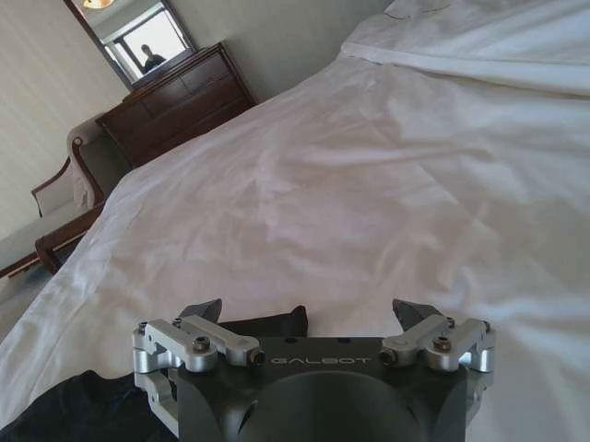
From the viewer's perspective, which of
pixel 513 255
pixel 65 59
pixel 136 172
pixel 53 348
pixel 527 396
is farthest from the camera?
pixel 65 59

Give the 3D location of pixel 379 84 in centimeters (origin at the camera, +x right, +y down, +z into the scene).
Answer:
(20.8, -32.9, 84.2)

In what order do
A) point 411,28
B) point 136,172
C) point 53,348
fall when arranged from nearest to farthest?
point 53,348
point 411,28
point 136,172

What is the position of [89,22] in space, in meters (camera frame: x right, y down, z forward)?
(-1.622, -1.637, 2.892)

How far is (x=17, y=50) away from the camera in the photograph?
9.727 feet

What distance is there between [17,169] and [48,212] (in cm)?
47.8

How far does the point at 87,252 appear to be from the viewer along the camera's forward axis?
3.247 feet

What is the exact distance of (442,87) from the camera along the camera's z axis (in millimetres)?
642

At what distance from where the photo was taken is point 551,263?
0.290 m

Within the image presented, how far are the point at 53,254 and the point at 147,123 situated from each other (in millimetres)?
1545

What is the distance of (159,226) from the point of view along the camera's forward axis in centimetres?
83.8

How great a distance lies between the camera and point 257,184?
0.734 meters

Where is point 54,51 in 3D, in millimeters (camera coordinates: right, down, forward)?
(-1971, -1454, 2992)

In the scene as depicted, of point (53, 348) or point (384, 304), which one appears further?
point (53, 348)

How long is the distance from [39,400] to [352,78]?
989mm

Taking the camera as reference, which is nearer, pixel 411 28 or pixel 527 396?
pixel 527 396

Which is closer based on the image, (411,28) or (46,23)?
(411,28)

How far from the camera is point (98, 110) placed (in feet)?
10.657

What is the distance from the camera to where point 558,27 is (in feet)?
1.550

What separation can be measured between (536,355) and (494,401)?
0.138 feet

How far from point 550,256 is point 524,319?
0.071 meters

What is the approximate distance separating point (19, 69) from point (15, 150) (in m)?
0.752

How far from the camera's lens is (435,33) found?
755 mm
